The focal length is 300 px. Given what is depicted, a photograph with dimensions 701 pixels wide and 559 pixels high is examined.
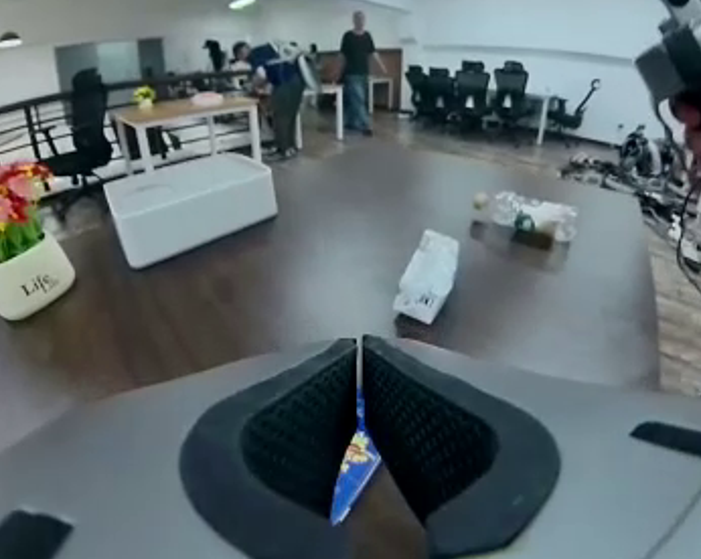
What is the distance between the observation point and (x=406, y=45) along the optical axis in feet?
15.396

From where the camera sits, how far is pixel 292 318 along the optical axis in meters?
0.360

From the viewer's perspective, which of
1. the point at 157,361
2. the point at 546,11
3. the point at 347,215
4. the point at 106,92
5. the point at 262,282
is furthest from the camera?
the point at 546,11

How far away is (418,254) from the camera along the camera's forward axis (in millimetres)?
347

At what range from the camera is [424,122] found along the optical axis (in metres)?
4.842

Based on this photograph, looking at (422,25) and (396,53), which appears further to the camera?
(396,53)

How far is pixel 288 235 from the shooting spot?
50.4cm

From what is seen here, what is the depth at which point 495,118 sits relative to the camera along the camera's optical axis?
4.181 metres

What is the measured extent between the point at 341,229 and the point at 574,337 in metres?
0.371

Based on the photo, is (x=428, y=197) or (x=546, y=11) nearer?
(x=428, y=197)

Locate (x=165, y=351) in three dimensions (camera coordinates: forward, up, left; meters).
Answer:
(0.318, -0.087, 0.199)

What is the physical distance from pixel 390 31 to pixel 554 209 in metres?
6.358

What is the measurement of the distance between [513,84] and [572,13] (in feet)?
5.829

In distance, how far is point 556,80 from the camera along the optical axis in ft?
11.725

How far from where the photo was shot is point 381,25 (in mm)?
4707

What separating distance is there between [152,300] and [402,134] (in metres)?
4.415

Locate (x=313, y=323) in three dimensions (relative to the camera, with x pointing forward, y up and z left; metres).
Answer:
(0.355, -0.050, 0.042)

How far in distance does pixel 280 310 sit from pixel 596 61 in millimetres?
5554

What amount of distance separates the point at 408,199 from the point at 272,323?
39.3 centimetres

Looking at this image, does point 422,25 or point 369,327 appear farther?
point 422,25

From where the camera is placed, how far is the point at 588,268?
396 millimetres

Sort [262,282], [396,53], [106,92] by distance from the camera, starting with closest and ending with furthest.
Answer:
[262,282]
[106,92]
[396,53]

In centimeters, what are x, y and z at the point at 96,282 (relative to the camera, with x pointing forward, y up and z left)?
(39.6, -2.7, 37.8)
